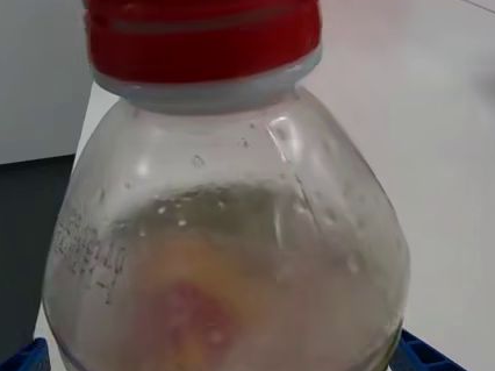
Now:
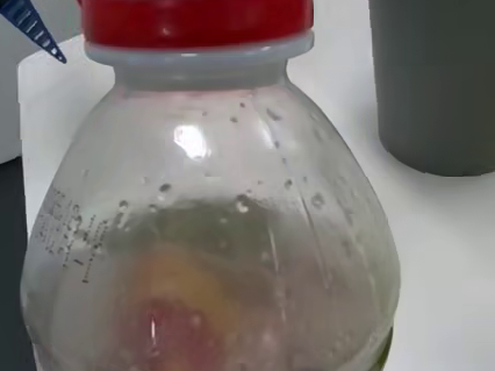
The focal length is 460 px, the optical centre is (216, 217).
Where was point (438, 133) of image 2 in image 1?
out of view
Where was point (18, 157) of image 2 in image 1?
[66, 156]
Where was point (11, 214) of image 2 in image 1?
[43, 204]
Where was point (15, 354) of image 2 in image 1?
[4, 337]
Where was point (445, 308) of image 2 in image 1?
out of view
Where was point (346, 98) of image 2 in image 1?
[467, 70]
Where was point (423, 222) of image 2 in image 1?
out of view
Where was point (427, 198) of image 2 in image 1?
out of view
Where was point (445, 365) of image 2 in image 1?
out of view
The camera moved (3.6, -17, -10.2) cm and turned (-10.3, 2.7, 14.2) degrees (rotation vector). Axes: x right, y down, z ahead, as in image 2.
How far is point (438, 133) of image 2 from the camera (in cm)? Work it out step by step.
In image 1: out of view, so can't triangulate
Depth ~ 43.9 cm
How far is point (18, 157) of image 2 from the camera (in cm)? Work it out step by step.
In image 1: (66, 156)
Lens distortion: small
Without the rotation = (66, 156) rotated by (10.3, -2.7, -14.2) degrees = (15, 112)
Parallax in y = 112 - 157 = -45 px
Pixels from centre = 112 - 217 = -105 px
Depth = (focal length * move down - pixels from centre * move ahead) / parallax = (460 * (-17) - (-105) * (-10.2)) / (-45) = (-7820 - 1071) / (-45) = -8891 / (-45) = 197.6 cm
